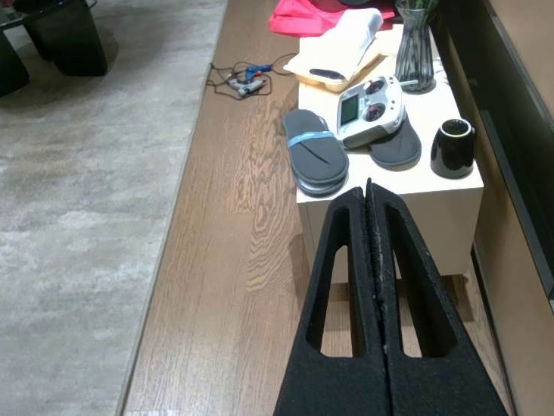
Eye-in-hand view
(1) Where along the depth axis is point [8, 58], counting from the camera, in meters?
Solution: 2.15 meters
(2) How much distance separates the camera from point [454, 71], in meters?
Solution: 1.33 meters
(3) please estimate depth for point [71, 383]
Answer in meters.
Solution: 1.22 meters
